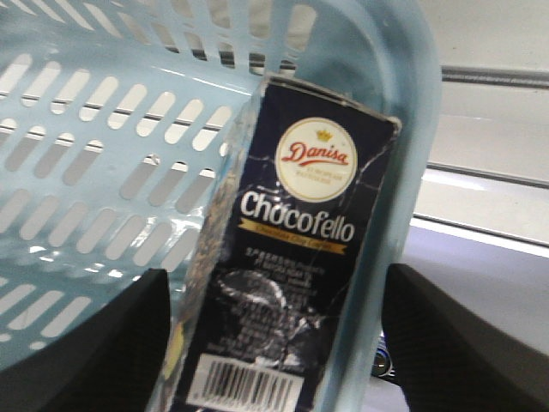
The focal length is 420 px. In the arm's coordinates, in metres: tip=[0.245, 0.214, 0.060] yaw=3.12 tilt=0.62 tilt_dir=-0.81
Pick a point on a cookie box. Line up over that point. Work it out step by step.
Cookie box: at (292, 257)
Going straight down, the gripper lands at: (276, 300)
Gap right in the picture ≈ 0.004 m
Gap up in the picture ≈ 0.012 m
Picture right, in the arm's axes = (cos(yaw), sin(yaw)) = (cos(3.12), sin(3.12)) = (-1.000, 0.022)
Picture up, in the arm's axes = (-sin(yaw), cos(yaw)) = (-0.022, -1.000)
Move = gap right × picture right + gap up × picture up = 0.004 × (-1.000, 0.022) + 0.012 × (-0.022, -1.000) = (-0.004, -0.012) m
Goal = tip + move = (0.245, 0.214) + (-0.004, -0.012) = (0.241, 0.202) m
Distance to move = √((-0.004)² + (-0.012)²) = 0.013 m
Lined up already (within 0.02 m)? 0.013 < 0.02, so yes
